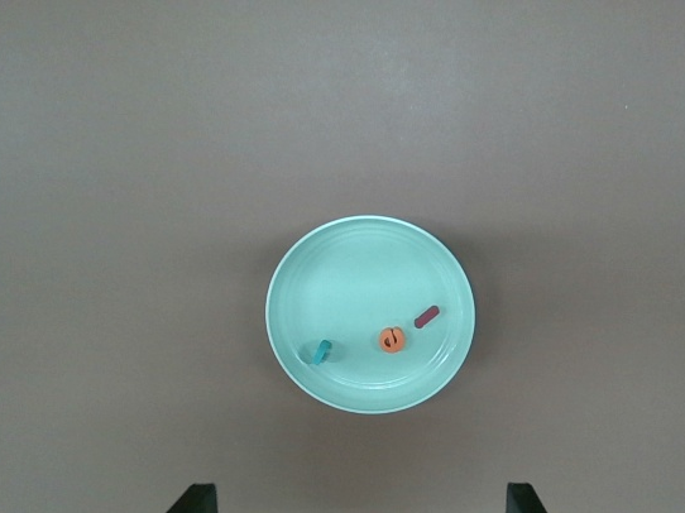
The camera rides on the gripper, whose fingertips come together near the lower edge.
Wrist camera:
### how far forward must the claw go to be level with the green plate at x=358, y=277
roughly 0.315 metres

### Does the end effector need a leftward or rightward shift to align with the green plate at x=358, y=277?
left

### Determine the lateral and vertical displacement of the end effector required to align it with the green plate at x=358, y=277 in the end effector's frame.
0.025 metres left / 0.065 metres up

